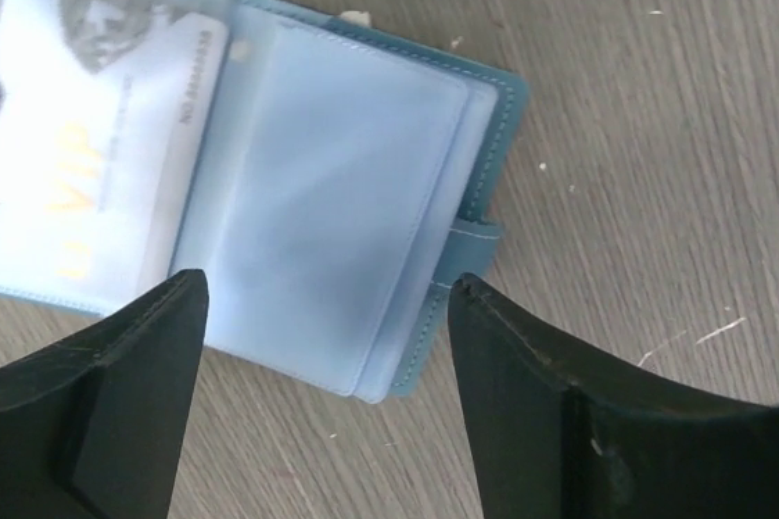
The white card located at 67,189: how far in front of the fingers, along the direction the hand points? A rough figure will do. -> 3 centimetres
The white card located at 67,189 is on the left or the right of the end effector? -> left
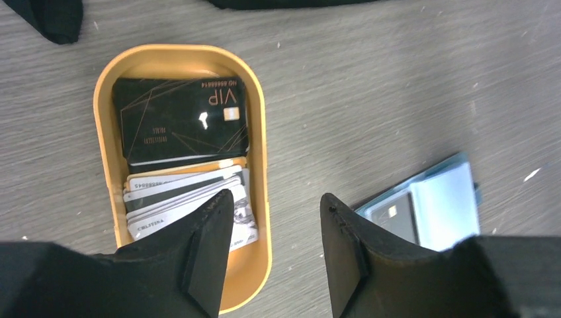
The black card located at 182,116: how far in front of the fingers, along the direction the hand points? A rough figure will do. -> 7 centimetres
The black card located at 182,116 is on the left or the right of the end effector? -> left
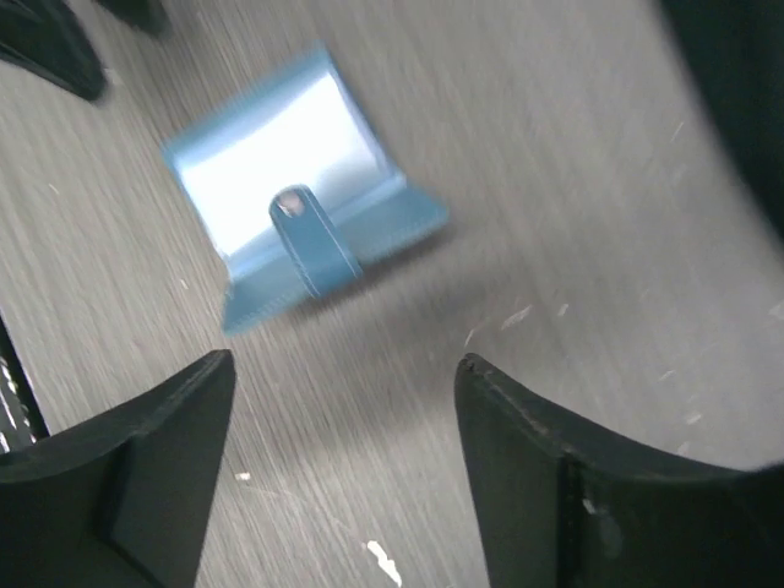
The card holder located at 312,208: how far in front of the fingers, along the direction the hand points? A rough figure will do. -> 8 centimetres
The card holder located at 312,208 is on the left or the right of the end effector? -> left
